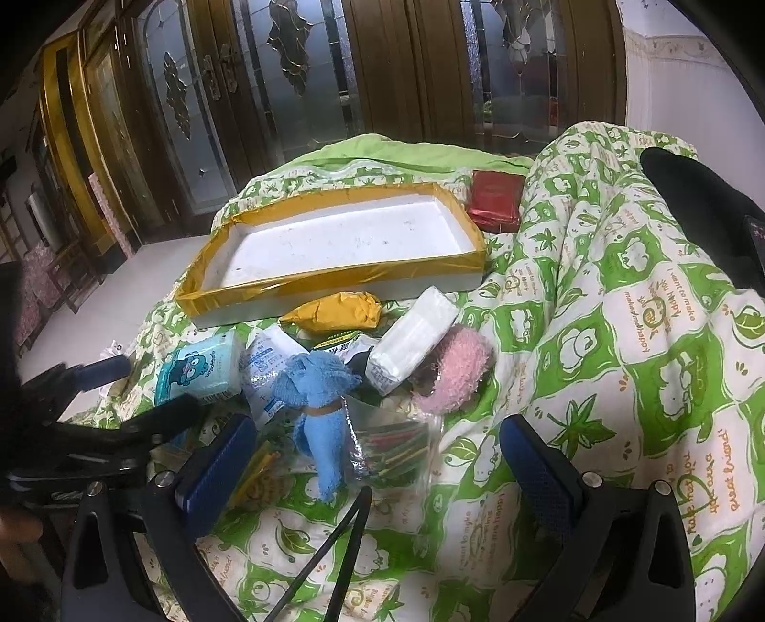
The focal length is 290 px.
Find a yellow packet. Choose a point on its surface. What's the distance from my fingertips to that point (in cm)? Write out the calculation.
Where the fingertips would meet: at (379, 411), depth: about 12.9 cm
Yellow packet: at (339, 311), depth: about 20.4 cm
Ahead = object depth - fingertip depth = 20.4 - 12.9 = 7.5 cm
Right of the fingertips: about -2.8 cm
Down from the fingertips: about -4.9 cm
Total distance = sqrt(ahead^2 + right^2 + down^2) = sqrt(7.5^2 + (-2.8)^2 + (-4.9)^2) = 9.4 cm
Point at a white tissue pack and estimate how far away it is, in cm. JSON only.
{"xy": [415, 345], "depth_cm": 14.6}
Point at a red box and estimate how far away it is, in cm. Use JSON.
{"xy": [494, 206], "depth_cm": 31.0}
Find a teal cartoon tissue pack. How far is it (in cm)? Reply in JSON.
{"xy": [201, 369], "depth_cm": 18.0}
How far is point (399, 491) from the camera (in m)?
0.155
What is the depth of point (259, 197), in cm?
45.7
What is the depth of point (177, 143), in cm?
117.3
